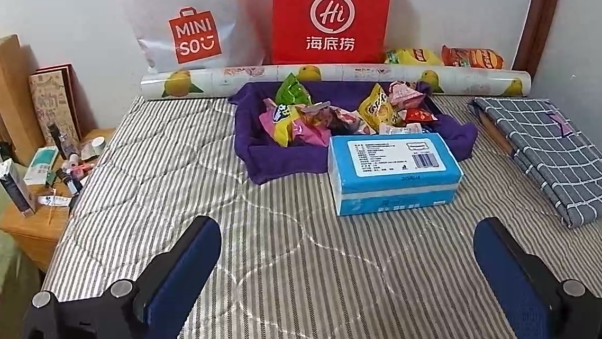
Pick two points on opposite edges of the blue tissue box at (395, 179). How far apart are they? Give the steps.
Actual span ≈ 9.6 cm
Edges: (391, 135), (398, 209)
Span in pixels = √((398 - 391)² + (209 - 135)²) = 74 px
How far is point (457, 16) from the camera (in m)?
0.764
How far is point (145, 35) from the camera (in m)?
0.517
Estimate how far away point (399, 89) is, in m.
0.564
